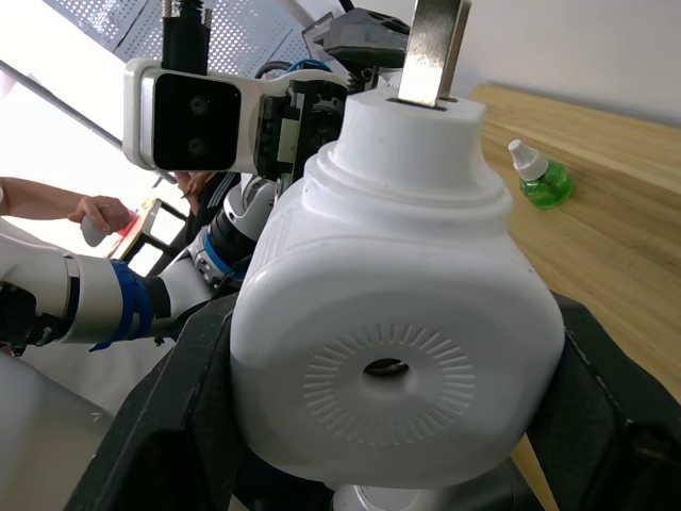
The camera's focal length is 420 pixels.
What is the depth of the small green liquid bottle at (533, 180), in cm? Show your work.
Actual span ~ 4.4 cm
Edge pixels: (525, 195), (546, 158)
Span in pixels = sqrt((546 - 525)**2 + (195 - 158)**2) = 43 px
Depth = focal length * actual span / span in pixels = 420 * 4.4 / 43 = 43.0 cm
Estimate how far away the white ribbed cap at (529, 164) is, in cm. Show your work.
Actual span ~ 4.6 cm
Edge pixels: (509, 144), (541, 176)
Span in pixels = sqrt((541 - 509)**2 + (176 - 144)**2) = 45 px
Depth = focal length * actual span / span in pixels = 420 * 4.6 / 45 = 42.9 cm
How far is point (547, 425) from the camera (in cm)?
7.6
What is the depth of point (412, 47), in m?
0.07
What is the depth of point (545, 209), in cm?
45.2
